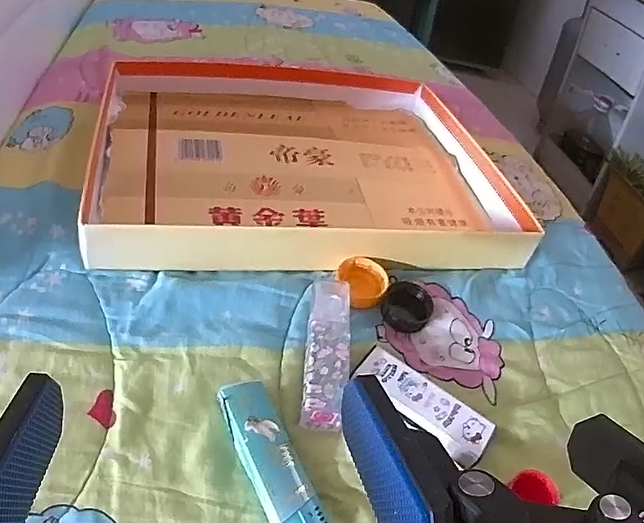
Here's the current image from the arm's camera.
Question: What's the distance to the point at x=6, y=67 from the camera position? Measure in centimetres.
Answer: ~33.2 cm

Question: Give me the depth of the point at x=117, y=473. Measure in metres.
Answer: ~0.187 m

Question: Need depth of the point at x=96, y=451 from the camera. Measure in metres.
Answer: ~0.190 m

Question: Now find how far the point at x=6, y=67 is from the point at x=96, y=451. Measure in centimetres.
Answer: ~32.3 cm

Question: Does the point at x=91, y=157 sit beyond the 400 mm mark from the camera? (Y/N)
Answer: N

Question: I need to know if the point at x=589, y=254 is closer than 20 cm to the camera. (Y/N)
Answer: N

